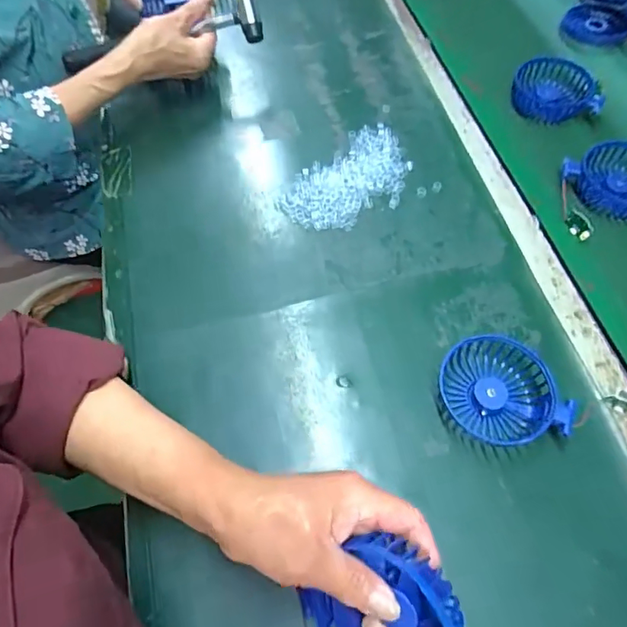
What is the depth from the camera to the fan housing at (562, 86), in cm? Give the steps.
Edge pixels: (510, 97), (604, 97)
True size across the line of sight ≈ 11.6 cm
Apparent size = 604 - 510 = 94 px
Focal length ≈ 470 px
Distance = focal length · true size / apparent size = 470 · 11.6 / 94 = 58.0 cm
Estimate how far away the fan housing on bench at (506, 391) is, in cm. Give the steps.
Edge pixels: (440, 401), (573, 401)
True size across the line of sight ≈ 11.1 cm
Apparent size = 573 - 440 = 133 px
Distance = focal length · true size / apparent size = 470 · 11.1 / 133 = 39.2 cm
